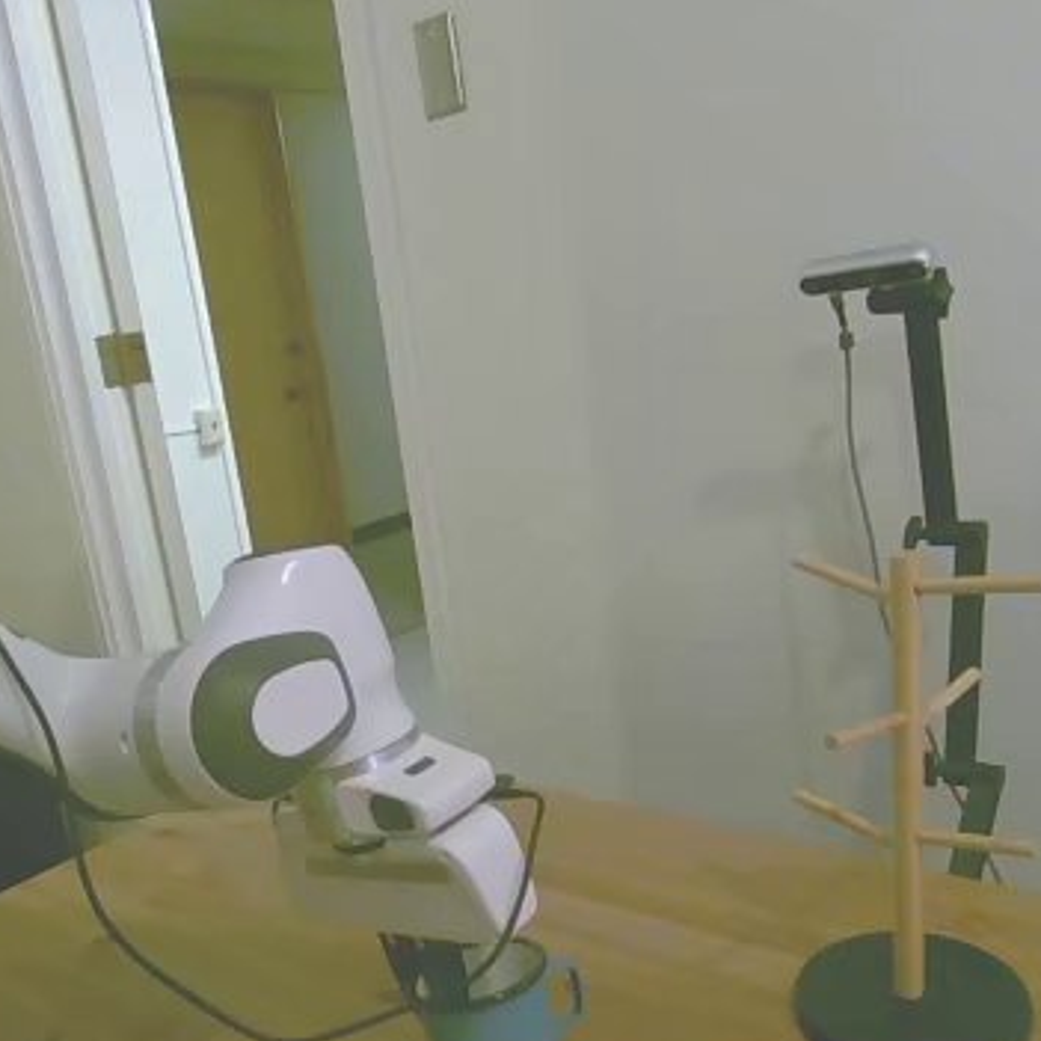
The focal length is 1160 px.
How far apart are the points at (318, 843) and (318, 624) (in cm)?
17.0
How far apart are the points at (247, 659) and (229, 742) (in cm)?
4.5
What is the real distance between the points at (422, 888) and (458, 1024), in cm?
11.4
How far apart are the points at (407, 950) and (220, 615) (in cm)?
25.7
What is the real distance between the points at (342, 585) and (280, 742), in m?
0.115
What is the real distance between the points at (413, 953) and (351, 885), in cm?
5.9
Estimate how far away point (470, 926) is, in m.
0.687
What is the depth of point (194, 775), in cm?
60.7
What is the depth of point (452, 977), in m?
0.748
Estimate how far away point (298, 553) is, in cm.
67.6
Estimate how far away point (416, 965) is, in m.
0.748
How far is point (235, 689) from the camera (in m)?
0.603
